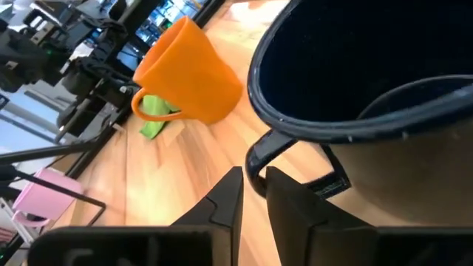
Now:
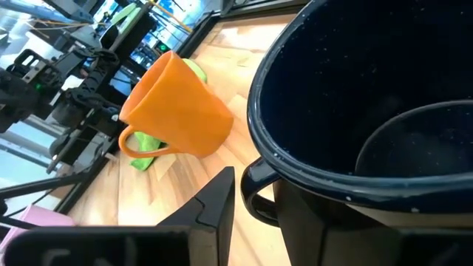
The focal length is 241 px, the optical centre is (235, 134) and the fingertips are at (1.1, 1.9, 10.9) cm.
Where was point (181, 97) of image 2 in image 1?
[193, 61]
